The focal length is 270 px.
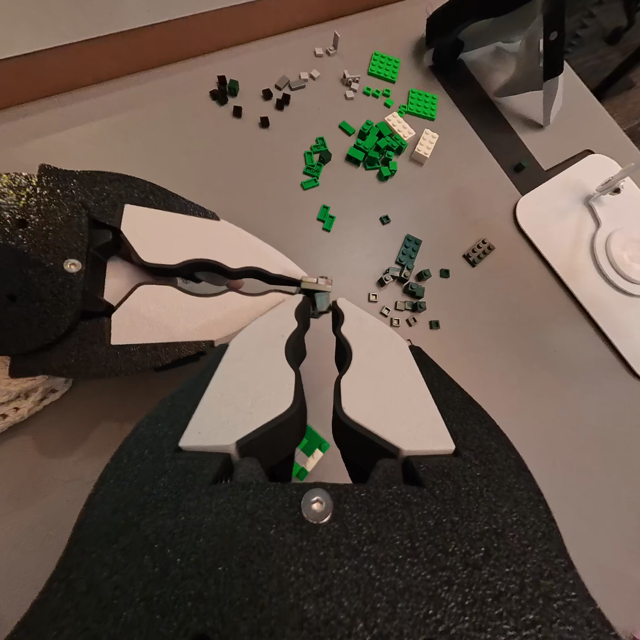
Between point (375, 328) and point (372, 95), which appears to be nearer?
point (375, 328)

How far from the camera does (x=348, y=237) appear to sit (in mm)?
250

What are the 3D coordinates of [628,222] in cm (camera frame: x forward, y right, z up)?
(29.0, 33.3, 10.5)

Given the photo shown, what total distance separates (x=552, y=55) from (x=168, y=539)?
43.2 cm

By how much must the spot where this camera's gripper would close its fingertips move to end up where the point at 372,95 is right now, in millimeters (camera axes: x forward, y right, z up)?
(146, 56, 232)

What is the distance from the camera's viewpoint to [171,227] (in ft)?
0.412

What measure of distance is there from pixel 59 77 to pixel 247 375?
1.113 ft

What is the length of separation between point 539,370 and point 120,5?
0.493 meters

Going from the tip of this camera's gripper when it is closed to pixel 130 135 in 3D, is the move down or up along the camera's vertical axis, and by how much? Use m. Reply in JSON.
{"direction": "up", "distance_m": 0.156}

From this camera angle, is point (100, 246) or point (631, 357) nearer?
point (100, 246)

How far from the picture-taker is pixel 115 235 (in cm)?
12.3

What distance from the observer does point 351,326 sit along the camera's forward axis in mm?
104

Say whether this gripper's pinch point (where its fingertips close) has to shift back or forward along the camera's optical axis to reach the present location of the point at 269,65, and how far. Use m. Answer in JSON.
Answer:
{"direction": "forward", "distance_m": 0.136}

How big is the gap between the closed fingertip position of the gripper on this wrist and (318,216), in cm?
13.4

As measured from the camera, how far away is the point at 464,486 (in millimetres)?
56

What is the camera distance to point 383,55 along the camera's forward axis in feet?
0.976

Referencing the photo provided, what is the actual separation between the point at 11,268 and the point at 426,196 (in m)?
0.302

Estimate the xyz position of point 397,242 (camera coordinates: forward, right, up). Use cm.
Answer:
(25.6, 7.4, 7.4)

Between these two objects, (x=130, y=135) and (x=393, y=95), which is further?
(x=393, y=95)

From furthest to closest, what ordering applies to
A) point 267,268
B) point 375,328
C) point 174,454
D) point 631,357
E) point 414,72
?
point 414,72, point 631,357, point 267,268, point 375,328, point 174,454

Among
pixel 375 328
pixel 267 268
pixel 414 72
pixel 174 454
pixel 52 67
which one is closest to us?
pixel 174 454

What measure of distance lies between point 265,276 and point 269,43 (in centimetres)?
30.8

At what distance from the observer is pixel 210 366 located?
0.085 m

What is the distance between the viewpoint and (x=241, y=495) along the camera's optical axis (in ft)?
0.166

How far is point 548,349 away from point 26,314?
0.362 meters

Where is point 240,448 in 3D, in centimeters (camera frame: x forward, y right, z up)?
(6.3, -1.9, -3.0)

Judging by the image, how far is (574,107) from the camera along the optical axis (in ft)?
1.078
